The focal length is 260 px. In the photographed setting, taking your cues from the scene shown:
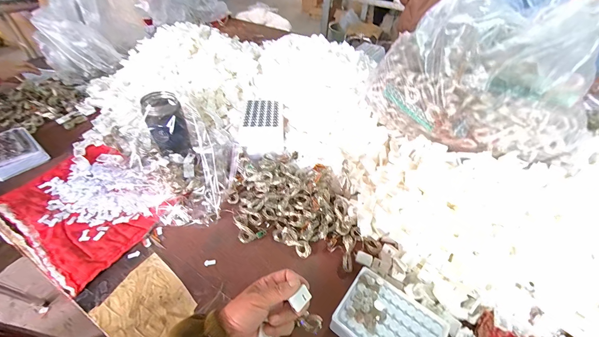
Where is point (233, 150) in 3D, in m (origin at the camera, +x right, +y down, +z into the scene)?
(-0.118, -0.032, 0.463)

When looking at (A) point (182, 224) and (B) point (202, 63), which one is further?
(B) point (202, 63)

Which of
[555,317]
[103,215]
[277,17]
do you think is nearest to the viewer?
[555,317]

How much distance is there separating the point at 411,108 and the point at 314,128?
0.213 metres

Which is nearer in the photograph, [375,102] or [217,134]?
[375,102]

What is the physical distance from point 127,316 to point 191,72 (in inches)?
21.95

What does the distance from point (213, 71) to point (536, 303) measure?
2.572ft

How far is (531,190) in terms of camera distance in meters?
0.406

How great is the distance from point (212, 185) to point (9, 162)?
0.415 meters

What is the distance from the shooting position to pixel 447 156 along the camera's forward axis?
46.0 cm

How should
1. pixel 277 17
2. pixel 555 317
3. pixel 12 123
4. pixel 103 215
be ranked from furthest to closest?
pixel 277 17 → pixel 12 123 → pixel 103 215 → pixel 555 317

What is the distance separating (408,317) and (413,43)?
456mm

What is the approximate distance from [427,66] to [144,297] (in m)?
0.569

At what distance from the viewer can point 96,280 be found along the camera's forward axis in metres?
0.394

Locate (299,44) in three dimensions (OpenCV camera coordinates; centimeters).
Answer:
(0.1, -37.6, 78.7)

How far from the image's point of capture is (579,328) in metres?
0.348

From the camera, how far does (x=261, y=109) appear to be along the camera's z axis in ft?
1.982

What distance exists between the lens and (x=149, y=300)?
15.00 inches

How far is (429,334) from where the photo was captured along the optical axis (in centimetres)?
33.9

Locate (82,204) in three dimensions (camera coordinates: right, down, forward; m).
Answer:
(-0.400, 0.067, 0.478)

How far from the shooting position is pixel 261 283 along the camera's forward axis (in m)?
0.355

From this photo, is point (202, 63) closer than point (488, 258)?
No

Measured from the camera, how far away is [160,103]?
0.485m
